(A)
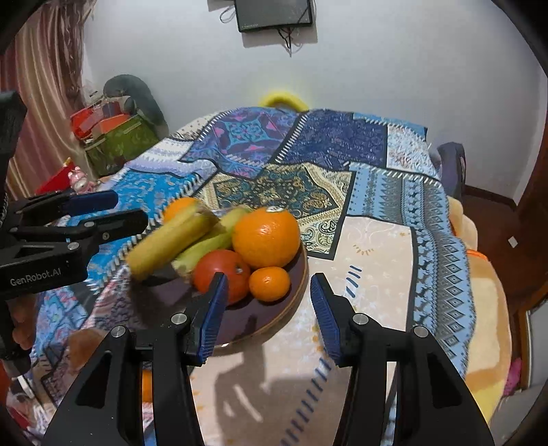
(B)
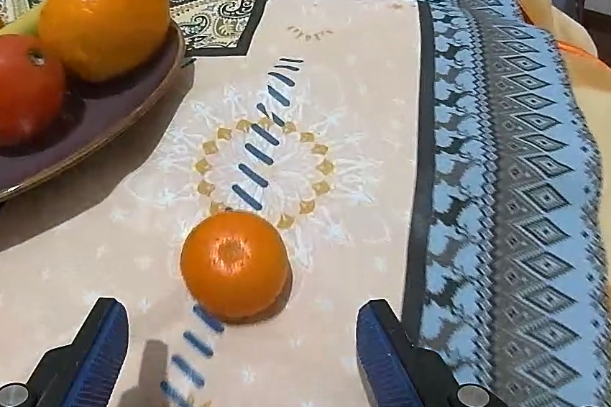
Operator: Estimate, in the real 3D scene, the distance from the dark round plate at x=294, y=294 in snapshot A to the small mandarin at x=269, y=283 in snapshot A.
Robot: 1 inch
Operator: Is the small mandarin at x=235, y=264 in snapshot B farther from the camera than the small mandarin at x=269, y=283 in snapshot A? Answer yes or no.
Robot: No
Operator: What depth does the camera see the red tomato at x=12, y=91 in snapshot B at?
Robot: 6 inches
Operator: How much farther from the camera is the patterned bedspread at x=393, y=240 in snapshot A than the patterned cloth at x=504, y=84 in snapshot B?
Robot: 1 inch
